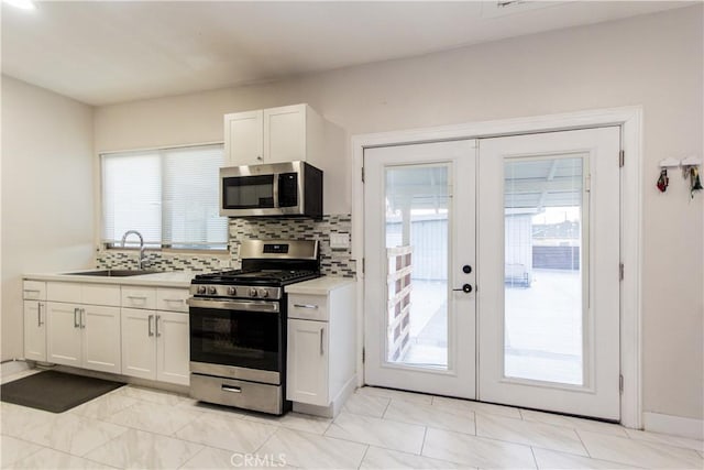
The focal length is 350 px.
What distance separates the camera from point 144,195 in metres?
3.64

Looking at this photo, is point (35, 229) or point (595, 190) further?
point (35, 229)

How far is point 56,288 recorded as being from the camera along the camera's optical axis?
303cm

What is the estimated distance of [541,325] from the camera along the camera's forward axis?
2.45 metres

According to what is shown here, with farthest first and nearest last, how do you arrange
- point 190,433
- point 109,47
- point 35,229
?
point 35,229
point 109,47
point 190,433

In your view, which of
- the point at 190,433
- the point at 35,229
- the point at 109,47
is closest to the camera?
the point at 190,433

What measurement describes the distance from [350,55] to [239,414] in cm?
273

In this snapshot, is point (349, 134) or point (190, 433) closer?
point (190, 433)

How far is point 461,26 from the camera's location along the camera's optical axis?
2.36 meters

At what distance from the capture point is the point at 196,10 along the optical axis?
85.7 inches

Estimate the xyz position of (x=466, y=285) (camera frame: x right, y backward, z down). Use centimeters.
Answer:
(85, -259, 37)

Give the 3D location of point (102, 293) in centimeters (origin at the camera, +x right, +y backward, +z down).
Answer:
(-204, -287, 48)

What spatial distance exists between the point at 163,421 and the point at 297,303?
1157 millimetres

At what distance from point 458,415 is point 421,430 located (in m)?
0.35

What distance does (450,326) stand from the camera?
2.65 meters

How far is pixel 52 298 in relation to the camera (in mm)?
3043

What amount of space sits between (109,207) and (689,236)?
16.3 feet

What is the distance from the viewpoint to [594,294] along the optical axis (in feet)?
7.66

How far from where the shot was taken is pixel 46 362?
3107mm

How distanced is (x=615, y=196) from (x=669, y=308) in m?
0.76

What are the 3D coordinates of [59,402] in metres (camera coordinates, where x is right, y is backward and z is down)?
(-2.10, -2.52, 1.20)

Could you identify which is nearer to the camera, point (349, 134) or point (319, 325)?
point (319, 325)

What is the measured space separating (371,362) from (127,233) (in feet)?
9.05
